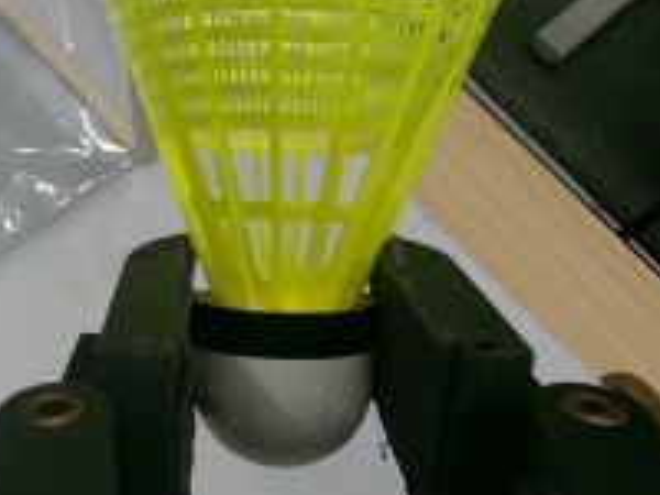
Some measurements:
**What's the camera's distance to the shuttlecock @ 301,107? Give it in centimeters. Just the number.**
7.2

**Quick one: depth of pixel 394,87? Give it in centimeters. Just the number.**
7.3

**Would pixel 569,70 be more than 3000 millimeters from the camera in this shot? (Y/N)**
N

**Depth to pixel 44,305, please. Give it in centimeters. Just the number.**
29.2

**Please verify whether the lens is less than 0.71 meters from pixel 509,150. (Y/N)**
Y

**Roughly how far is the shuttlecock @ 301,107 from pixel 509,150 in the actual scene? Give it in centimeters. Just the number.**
38.3

